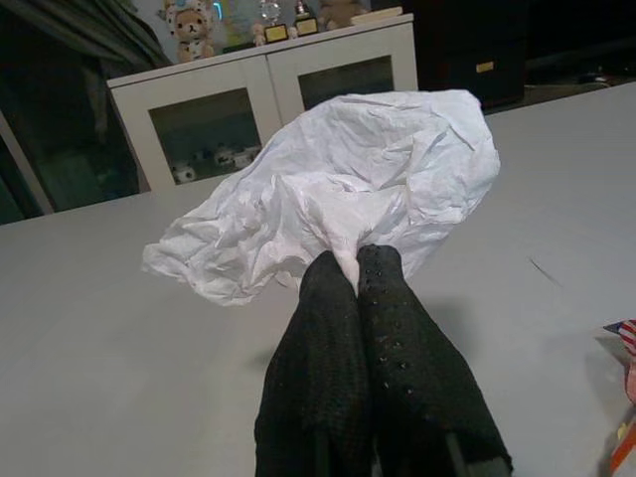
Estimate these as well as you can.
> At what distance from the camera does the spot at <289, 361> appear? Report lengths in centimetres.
around 6.5 cm
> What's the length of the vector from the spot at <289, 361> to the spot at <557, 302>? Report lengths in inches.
around 8.8 in
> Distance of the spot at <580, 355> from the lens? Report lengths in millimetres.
around 199 mm
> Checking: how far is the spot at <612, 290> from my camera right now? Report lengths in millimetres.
around 233 mm
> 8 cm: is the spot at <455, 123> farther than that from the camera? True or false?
true
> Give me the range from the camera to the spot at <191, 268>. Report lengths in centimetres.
around 14.3 cm
